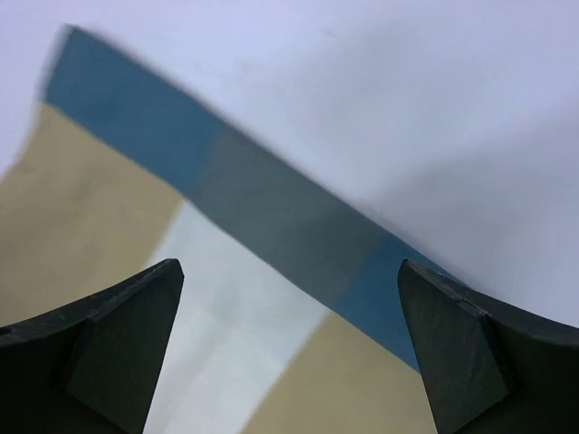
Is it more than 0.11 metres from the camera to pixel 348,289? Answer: yep
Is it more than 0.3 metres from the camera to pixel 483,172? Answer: nope
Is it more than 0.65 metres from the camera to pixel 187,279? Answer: nope
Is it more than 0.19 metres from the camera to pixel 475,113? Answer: yep
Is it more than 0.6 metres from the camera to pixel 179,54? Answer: nope
